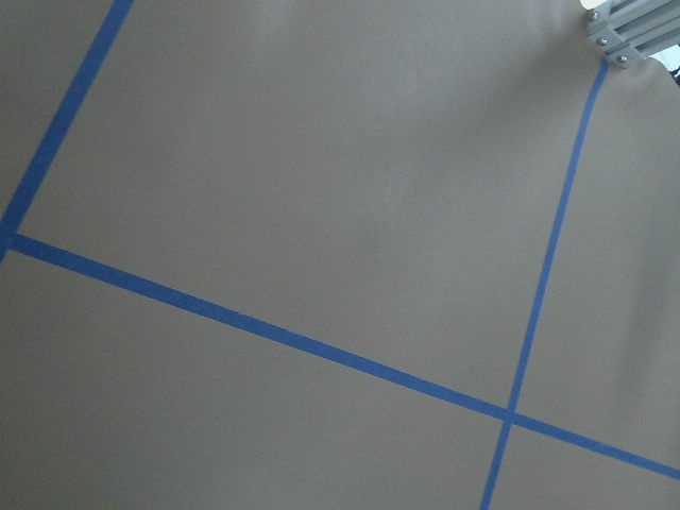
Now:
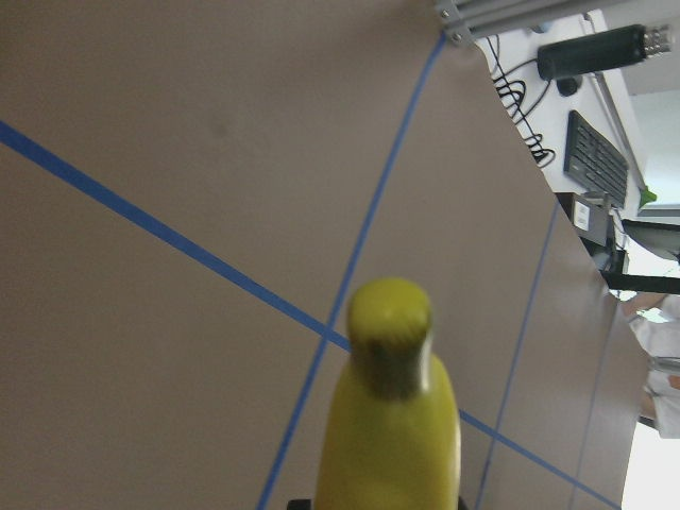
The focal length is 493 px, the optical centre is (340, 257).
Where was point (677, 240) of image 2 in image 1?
out of view
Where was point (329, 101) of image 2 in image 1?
[479, 177]
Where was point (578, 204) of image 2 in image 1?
out of view
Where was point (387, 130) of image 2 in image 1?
[550, 186]
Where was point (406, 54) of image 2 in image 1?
[561, 98]
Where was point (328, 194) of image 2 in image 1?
[492, 273]
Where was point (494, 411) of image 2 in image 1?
out of view
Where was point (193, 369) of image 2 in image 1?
[375, 473]
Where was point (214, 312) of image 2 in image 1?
[388, 416]
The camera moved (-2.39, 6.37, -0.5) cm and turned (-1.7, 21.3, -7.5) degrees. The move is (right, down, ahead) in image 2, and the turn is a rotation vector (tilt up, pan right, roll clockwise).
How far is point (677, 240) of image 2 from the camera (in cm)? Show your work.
Match in image 1: out of view, so can't triangulate
Depth by eye ≈ 100.2 cm
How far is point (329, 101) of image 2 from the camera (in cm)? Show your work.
Match in image 1: (479, 177)
Lens distortion: small
Corrected for the turn = (479, 177) rotated by (1.7, -21.3, 7.5) degrees = (303, 171)
Parallax in y = 171 − 101 = 70 px
Pixels from centre = 171 − 257 = -86 px
Depth = (focal length × move down − pixels from centre × move ahead) / parallax = (493 × 6.37 − (-86) × (-0.5)) / 70 = (3140.41 − 43) / 70 = 3097.41 / 70 = 44.2 cm
